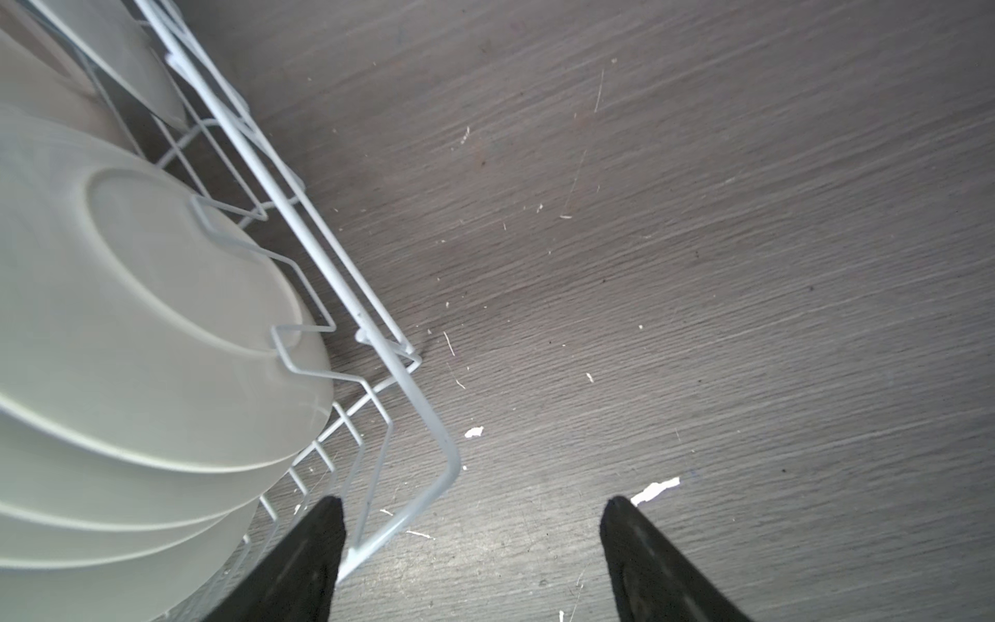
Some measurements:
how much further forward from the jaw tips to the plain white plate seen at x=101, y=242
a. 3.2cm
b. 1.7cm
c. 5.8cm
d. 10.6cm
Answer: c
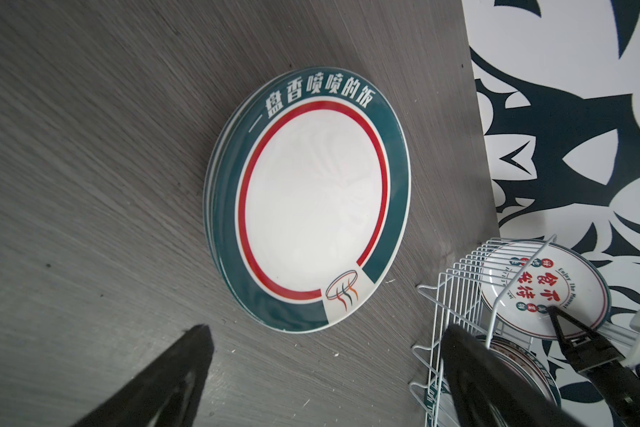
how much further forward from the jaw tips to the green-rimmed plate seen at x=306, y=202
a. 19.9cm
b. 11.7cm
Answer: b
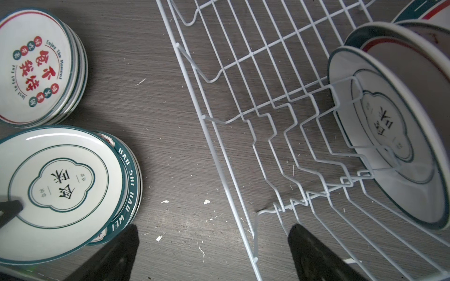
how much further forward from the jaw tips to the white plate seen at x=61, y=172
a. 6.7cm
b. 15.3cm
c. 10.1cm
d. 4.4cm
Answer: b
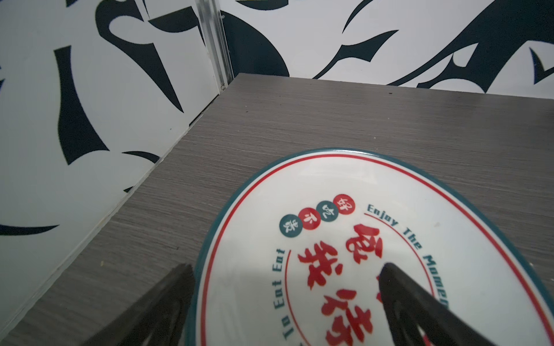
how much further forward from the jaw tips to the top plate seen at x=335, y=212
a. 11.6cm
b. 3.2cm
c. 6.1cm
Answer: c
